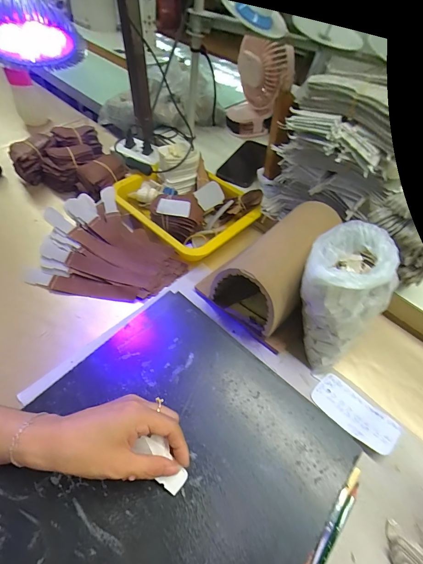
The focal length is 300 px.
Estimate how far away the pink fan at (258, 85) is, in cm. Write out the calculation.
Opposite edges: (269, 39), (247, 137)
Physical span ≈ 23.2 cm
Apparent span = √((269 − 247)² + (137 − 39)²) = 100 px
Distance from the camera = focal length × physical span / apparent span = 300 × 23.2 / 100 = 69.6 cm
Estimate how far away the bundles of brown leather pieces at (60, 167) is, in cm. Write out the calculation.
Opposite edges: (9, 146), (126, 172)
Physical span ≈ 25.5 cm
Apparent span = √((126 − 9)² + (172 − 146)²) = 120 px
Distance from the camera = focal length × physical span / apparent span = 300 × 25.5 / 120 = 63.8 cm
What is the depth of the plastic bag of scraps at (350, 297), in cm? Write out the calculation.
Opposite edges: (382, 229), (311, 370)
Physical span ≈ 21.3 cm
Apparent span = √((382 − 311)² + (370 − 229)²) = 158 px
Distance from the camera = focal length × physical span / apparent span = 300 × 21.3 / 158 = 40.4 cm
